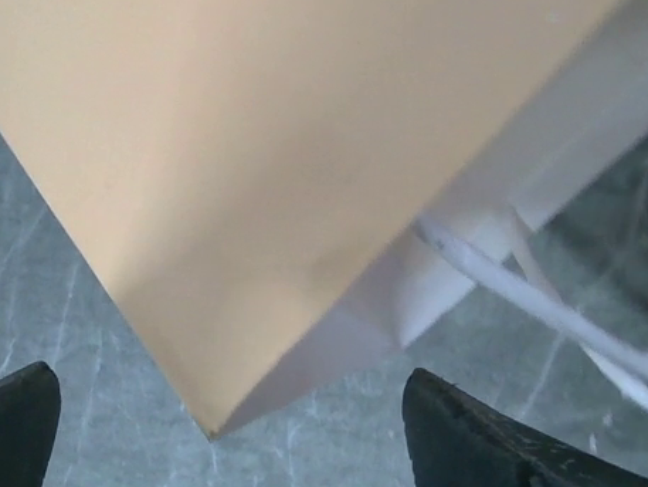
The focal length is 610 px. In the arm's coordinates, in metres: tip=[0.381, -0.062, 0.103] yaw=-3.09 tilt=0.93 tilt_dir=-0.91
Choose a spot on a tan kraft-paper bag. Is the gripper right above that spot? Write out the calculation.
Tan kraft-paper bag: pixel (244, 107)
Going straight down, the gripper lands at: (228, 375)
Offset right in the image ≈ 0.017 m
Offset up in the image ≈ 0.059 m
Image right, in the arm's axes = (cos(yaw), sin(yaw)) = (cos(-3.09), sin(-3.09)) = (-0.999, -0.052)
Image up, in the arm's axes = (-sin(yaw), cos(yaw)) = (0.052, -0.999)
Move = offset right × image right + offset up × image up = 0.017 × (-0.999, -0.052) + 0.059 × (0.052, -0.999) = (-0.014, -0.060) m
New position = tip + move = (0.381, -0.062) + (-0.014, -0.060) = (0.367, -0.122) m
Length of the move = √((-0.014)² + (-0.060)²) = 0.062 m
Lined up (within 0.02 m)? 0.062 ≥ 0.02, so no
